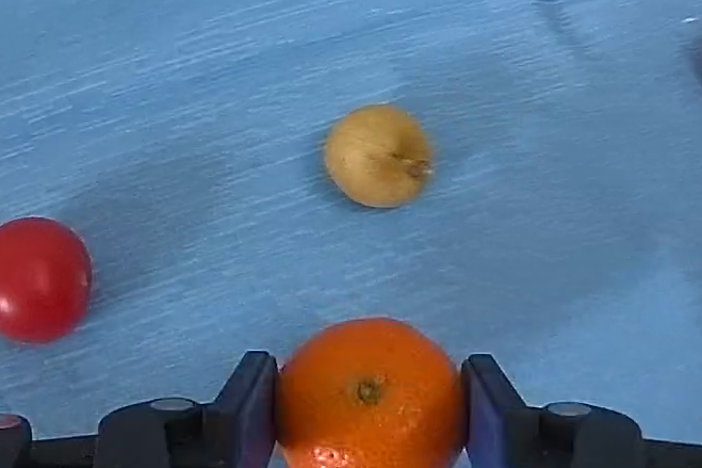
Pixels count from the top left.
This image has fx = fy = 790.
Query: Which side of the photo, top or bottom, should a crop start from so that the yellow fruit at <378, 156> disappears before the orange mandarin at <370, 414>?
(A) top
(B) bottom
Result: (A)
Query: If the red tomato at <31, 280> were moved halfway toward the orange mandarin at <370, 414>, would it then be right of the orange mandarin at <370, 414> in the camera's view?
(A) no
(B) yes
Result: (A)
